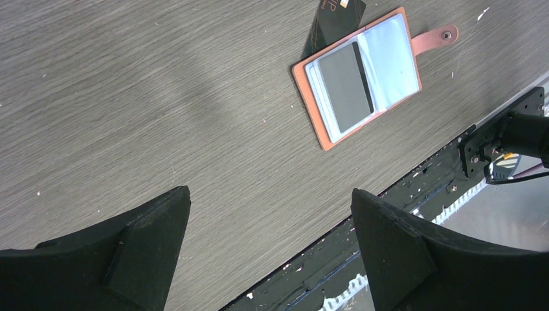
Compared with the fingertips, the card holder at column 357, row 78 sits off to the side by 3.8 in to the right.
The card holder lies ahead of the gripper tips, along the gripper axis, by 7.3 in.
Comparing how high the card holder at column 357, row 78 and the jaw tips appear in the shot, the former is higher.
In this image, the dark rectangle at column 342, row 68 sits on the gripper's right.
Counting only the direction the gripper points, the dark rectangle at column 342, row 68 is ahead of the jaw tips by 7.2 in.
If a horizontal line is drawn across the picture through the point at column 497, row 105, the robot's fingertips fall below it.
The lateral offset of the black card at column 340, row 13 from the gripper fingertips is 2.9 in to the right.
